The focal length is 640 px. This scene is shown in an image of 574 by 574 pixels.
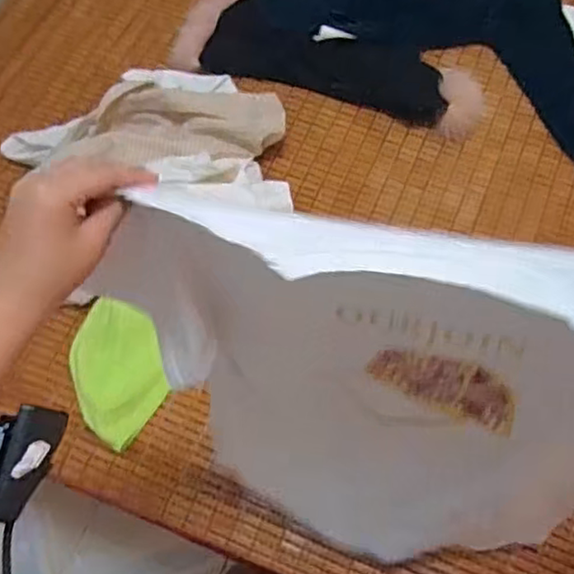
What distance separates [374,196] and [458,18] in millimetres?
411

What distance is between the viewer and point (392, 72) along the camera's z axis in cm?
112.9

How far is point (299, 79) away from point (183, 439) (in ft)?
2.18

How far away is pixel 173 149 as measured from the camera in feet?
3.50

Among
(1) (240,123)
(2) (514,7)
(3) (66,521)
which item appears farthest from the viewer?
(3) (66,521)

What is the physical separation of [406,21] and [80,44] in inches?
24.20

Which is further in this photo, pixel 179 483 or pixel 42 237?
pixel 179 483

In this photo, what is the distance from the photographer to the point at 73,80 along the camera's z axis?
1.23m

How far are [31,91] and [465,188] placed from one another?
0.81 metres

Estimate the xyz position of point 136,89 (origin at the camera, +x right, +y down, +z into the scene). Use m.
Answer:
(-0.245, -0.323, 1.072)

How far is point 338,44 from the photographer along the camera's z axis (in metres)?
1.16

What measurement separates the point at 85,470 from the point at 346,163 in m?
0.63

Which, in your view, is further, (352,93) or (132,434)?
(352,93)

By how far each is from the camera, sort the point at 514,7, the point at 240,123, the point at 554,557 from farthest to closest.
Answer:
the point at 514,7, the point at 240,123, the point at 554,557

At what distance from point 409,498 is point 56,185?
51.5cm

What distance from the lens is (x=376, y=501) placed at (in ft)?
2.37

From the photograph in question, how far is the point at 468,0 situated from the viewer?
1.20 metres

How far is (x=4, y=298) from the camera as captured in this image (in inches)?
15.30

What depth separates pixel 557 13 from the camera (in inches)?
45.82

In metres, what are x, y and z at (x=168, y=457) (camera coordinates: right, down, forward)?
(-0.163, 0.237, 0.897)

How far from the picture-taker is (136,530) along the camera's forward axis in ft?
4.58

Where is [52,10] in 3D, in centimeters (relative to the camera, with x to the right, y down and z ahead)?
(-45.5, -53.9, 128.9)

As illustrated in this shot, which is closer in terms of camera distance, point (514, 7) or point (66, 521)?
point (514, 7)
